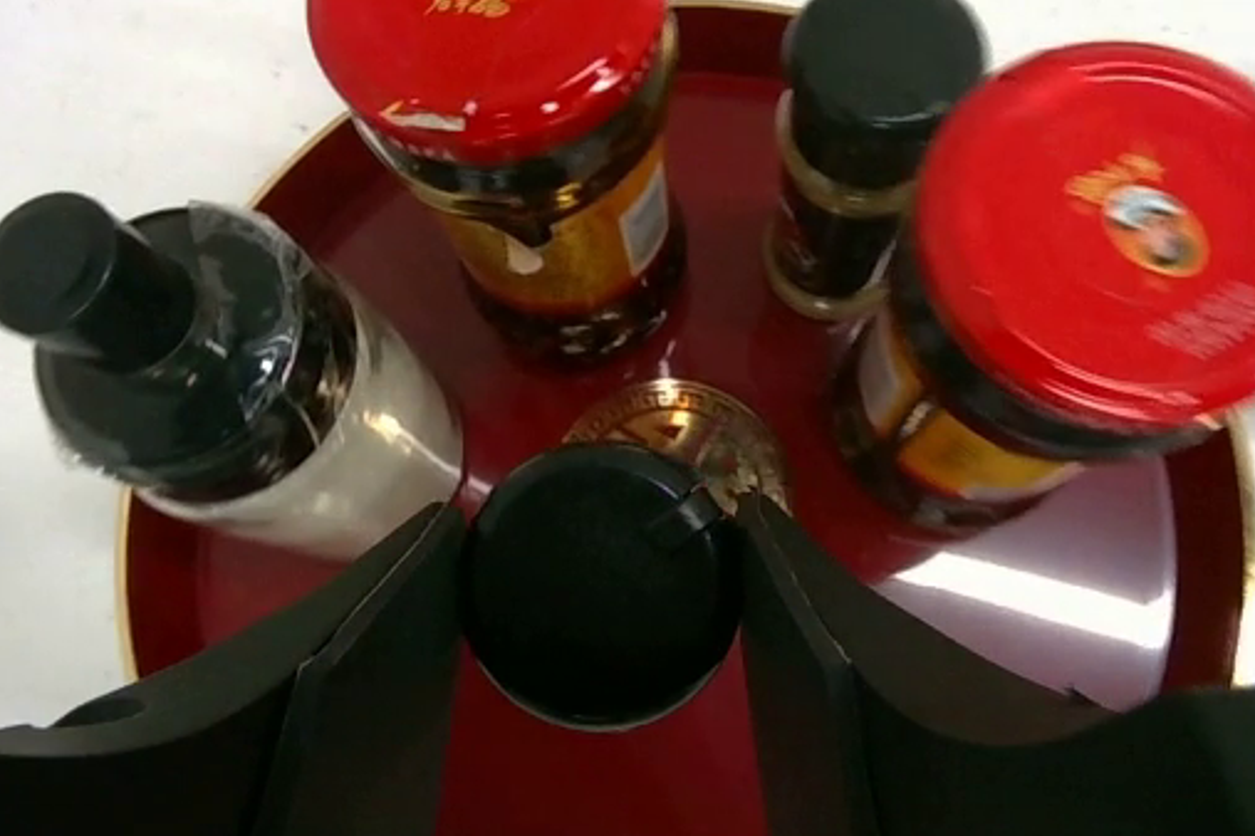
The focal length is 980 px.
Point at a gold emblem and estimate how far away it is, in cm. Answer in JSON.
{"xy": [691, 424], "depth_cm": 28.4}
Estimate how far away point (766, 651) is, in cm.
11.3
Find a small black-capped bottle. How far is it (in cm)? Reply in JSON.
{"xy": [884, 48], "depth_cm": 19.6}
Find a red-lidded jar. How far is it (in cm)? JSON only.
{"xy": [493, 35], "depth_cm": 16.7}
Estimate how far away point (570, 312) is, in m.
0.25
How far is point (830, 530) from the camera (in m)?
0.28
